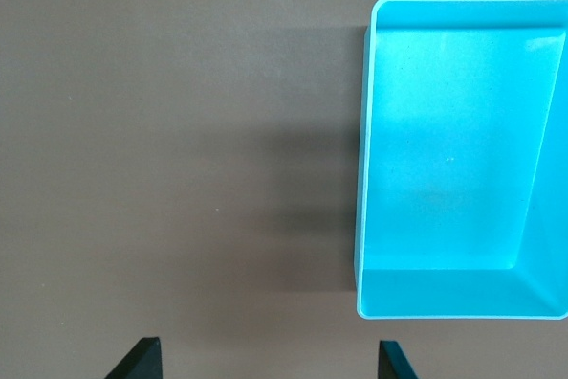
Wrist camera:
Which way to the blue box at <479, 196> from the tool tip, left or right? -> Right.
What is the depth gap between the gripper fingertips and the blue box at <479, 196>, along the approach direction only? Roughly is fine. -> 31 centimetres.
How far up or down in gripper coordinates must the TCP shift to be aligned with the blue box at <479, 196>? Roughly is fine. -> Up 5 centimetres.
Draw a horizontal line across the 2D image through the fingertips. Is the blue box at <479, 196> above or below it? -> Above.
